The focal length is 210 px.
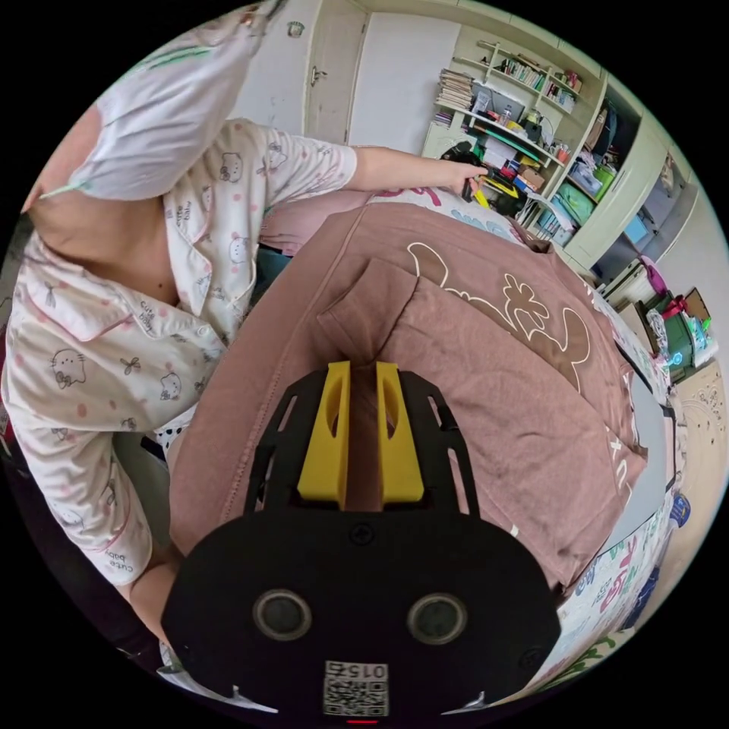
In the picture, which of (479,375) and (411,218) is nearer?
(479,375)

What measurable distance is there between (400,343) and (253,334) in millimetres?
199

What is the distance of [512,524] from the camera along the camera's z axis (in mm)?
202

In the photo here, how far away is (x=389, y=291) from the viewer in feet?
1.04

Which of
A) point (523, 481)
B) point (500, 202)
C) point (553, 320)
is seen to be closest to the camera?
point (523, 481)

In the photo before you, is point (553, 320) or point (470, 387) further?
point (553, 320)

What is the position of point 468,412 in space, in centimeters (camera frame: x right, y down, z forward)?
(13.3, 5.3, 25.9)

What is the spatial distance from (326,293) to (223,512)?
12.39 inches

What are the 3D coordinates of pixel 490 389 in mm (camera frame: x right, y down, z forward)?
(179, 25, 278)

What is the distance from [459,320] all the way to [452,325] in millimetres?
18

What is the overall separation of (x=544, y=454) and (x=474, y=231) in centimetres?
56.6

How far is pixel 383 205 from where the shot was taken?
0.46 m

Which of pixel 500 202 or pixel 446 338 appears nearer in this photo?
pixel 446 338

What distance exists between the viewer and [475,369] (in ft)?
0.94

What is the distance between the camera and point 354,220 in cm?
40.3

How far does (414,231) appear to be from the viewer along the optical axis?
418mm

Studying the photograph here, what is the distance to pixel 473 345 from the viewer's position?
30.4cm

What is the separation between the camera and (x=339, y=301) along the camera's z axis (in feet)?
0.98

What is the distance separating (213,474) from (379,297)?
12.62 inches

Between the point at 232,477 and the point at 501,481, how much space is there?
12.76 inches

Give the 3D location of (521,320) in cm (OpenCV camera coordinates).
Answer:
(31.0, -10.2, 35.7)

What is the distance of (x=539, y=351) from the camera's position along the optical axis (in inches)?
13.06

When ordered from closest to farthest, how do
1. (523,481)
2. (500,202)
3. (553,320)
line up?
(523,481), (553,320), (500,202)
